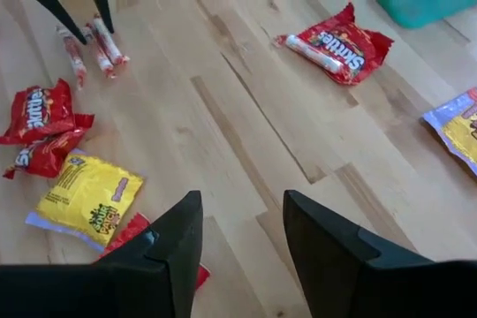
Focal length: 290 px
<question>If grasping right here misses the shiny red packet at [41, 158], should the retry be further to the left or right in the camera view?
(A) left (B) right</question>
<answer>(A) left</answer>
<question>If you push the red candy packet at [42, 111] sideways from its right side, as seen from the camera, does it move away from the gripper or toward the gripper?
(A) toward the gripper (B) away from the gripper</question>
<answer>(B) away from the gripper</answer>
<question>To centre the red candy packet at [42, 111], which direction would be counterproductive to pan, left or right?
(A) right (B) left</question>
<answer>(A) right</answer>
